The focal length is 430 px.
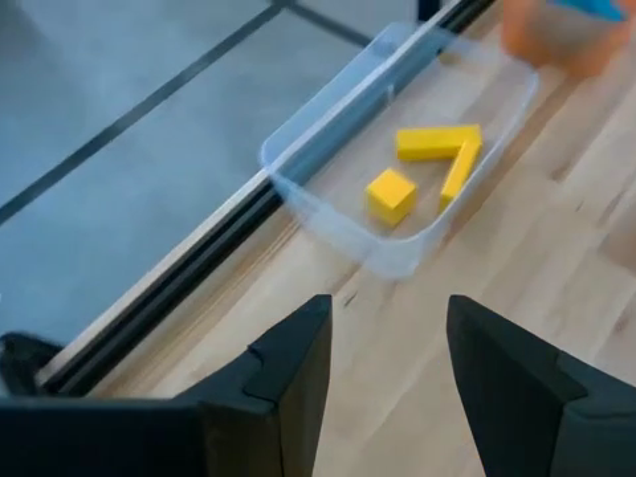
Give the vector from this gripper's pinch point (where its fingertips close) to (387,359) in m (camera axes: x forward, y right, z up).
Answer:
(0.201, 0.031, -0.068)

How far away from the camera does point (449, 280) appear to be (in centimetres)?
33.0

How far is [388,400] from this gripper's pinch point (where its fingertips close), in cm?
21.1

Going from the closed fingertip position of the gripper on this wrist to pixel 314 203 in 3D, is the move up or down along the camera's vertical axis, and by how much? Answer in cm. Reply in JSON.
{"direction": "up", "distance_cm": 4.5}

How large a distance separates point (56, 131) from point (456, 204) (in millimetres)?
1978

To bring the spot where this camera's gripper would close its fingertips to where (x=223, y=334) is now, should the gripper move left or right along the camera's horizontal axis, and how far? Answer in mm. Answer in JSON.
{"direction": "left", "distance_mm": 93}

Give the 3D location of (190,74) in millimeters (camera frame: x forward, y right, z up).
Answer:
(1913, -546, 707)

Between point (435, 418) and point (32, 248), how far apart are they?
5.524ft

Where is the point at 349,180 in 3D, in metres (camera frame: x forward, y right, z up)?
(0.391, 0.029, 0.052)

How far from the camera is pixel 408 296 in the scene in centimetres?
33.0

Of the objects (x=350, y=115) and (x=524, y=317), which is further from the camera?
(x=350, y=115)

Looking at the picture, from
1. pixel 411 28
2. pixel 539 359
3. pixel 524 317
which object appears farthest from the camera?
pixel 411 28

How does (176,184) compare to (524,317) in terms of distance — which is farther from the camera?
(176,184)

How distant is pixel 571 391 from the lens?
0.058m

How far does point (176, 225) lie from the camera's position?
152.4 cm

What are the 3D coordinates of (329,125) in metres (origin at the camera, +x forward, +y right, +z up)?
(0.391, 0.011, 0.103)

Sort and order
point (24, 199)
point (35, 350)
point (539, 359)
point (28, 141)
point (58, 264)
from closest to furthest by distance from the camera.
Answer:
point (539, 359) → point (35, 350) → point (58, 264) → point (24, 199) → point (28, 141)

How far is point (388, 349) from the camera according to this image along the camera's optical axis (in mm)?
312

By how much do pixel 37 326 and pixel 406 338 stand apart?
1.465m

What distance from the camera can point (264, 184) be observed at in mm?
385

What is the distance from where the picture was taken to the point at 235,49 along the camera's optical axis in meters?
1.956

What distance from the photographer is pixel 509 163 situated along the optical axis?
1.228 ft

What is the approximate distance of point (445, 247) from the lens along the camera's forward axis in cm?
34.5

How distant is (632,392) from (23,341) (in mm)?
390

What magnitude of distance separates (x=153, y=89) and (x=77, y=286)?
915 millimetres

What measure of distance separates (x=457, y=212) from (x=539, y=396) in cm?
31.0

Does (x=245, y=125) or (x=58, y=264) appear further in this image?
(x=245, y=125)
